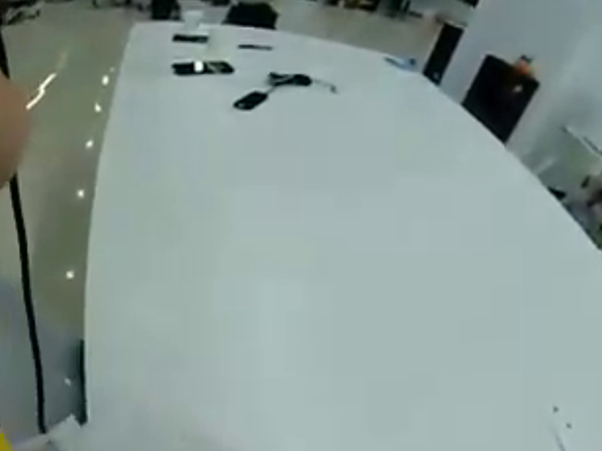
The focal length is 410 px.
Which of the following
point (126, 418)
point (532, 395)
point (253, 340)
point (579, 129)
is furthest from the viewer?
point (579, 129)

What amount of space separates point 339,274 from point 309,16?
536.5cm

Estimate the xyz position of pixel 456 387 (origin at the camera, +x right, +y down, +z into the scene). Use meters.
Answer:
(0.200, 0.202, 0.472)

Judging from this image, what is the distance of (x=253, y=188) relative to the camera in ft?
2.23

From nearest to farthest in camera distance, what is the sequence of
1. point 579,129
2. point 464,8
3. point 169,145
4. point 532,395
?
point 532,395 < point 169,145 < point 579,129 < point 464,8

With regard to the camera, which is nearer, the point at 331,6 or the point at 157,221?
the point at 157,221

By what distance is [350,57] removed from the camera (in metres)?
1.55

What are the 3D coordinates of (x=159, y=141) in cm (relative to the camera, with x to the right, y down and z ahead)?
(-26.0, -16.3, 72.8)

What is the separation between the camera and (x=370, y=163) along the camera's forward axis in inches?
33.85

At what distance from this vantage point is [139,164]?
0.66m

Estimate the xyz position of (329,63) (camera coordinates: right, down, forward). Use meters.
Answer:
(0.093, -0.582, 1.391)

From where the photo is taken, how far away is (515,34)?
2.56 meters

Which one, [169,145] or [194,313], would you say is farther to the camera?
[169,145]

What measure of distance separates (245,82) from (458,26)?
2.94 meters

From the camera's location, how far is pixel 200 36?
1.33 meters

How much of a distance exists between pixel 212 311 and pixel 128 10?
19.062 ft

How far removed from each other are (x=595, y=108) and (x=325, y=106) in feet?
7.38

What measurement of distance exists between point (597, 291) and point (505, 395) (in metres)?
0.51

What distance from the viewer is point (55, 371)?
1.173 feet

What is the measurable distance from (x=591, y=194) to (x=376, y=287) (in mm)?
3096

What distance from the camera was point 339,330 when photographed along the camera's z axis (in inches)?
19.50

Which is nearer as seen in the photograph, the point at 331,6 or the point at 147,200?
the point at 147,200

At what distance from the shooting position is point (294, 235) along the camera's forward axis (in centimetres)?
61.2
